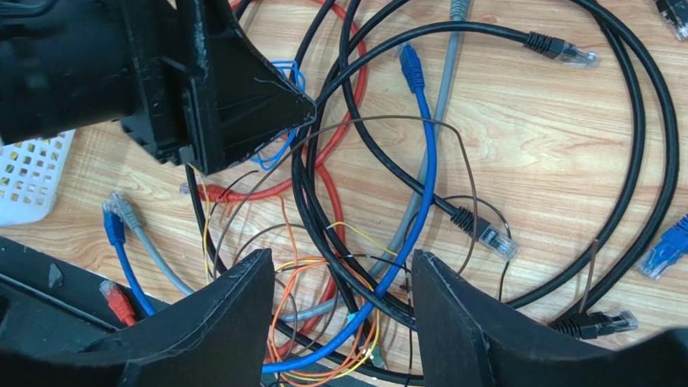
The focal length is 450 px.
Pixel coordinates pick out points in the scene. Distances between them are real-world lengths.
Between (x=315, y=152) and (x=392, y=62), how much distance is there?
0.288ft

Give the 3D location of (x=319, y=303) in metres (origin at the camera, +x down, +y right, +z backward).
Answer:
(0.076, -0.017, -0.306)

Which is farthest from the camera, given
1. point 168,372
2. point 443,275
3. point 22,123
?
point 22,123

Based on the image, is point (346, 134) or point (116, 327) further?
point (116, 327)

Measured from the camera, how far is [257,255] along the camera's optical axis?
0.134 meters

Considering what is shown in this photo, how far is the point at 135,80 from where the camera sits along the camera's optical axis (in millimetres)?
194

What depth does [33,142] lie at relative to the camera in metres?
0.364

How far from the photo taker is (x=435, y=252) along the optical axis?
29.1cm

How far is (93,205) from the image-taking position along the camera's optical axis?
0.393 metres

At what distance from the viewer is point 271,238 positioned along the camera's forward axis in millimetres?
331

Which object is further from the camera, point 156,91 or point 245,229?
point 245,229

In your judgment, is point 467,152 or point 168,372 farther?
point 467,152

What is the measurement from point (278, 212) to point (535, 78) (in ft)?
0.656

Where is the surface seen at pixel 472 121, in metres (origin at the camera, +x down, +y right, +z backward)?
(-0.048, 0.086, -0.305)

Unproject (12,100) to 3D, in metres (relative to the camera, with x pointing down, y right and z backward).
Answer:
(-0.035, -0.125, -0.169)

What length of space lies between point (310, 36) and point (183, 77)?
0.543 feet

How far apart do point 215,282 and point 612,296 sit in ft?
0.783

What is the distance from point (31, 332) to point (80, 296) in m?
0.049

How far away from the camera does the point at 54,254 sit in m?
0.394

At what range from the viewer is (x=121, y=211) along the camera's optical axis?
36.6cm

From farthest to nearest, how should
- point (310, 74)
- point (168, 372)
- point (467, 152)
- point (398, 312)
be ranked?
1. point (310, 74)
2. point (467, 152)
3. point (398, 312)
4. point (168, 372)

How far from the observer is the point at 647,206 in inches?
10.27

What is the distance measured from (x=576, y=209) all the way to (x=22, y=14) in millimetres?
291
